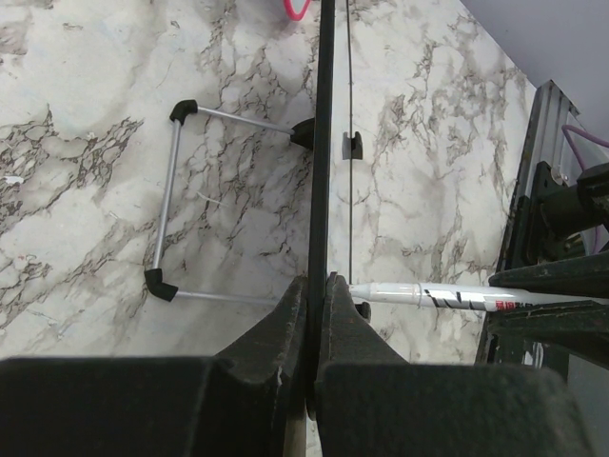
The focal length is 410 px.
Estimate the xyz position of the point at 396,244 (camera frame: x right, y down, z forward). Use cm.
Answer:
(9.2, 1.6, 40.5)

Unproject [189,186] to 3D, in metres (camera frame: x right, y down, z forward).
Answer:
(-0.086, -0.032, 0.320)

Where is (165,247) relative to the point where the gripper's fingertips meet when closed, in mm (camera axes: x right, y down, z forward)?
(-102, -7, 148)

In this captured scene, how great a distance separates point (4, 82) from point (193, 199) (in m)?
0.137

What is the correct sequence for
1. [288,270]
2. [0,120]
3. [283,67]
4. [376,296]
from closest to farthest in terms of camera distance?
[376,296]
[0,120]
[288,270]
[283,67]

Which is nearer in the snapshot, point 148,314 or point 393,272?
point 148,314

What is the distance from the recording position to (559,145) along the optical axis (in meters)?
0.660

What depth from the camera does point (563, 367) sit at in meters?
0.471

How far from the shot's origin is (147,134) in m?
0.317

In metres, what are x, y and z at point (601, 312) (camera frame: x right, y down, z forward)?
(0.105, 0.030, 0.136)

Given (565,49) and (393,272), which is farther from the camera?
(565,49)

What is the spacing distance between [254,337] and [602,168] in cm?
53.2

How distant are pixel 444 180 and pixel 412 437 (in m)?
0.479

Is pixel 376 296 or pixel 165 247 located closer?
pixel 376 296

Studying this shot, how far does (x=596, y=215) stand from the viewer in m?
0.480

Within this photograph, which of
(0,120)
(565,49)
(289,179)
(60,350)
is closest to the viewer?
(60,350)

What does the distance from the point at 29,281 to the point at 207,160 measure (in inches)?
5.70

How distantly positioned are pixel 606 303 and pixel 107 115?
1.056 ft

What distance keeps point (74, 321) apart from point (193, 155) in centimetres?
14.3

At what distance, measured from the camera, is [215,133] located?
344mm

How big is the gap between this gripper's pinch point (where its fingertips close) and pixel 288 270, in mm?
190

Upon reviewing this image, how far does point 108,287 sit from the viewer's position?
272 mm

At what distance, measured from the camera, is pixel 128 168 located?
0.990 feet

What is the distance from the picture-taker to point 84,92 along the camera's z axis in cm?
30.3

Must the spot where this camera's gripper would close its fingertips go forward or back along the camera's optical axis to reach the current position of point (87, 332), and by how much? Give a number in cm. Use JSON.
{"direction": "forward", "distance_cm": 10.9}

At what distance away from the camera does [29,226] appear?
262 millimetres

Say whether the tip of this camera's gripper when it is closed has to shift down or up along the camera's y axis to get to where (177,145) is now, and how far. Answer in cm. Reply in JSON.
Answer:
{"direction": "up", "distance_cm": 8.4}
